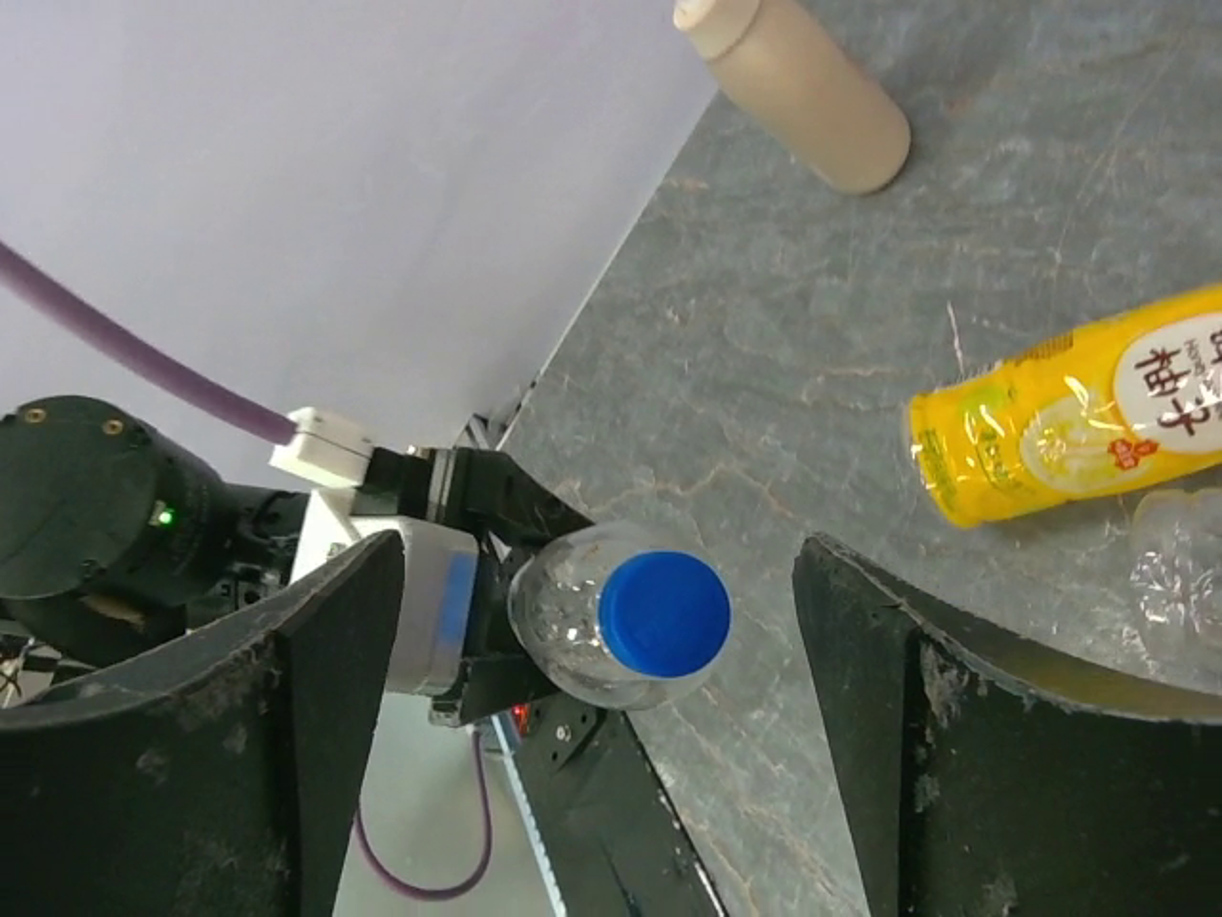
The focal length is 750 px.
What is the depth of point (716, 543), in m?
0.498
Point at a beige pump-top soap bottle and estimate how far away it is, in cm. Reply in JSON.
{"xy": [778, 65], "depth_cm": 40.9}
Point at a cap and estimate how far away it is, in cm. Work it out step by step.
Position in the image: (663, 602)
Edges: (598, 614), (730, 614)
Span in pixels = 730 − 598 = 132 px
Actual span ≈ 3.1 cm
Distance = focal length × actual span / span in pixels = 750 × 3.1 / 132 = 17.6 cm
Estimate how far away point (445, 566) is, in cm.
18.7
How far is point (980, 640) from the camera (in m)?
0.091
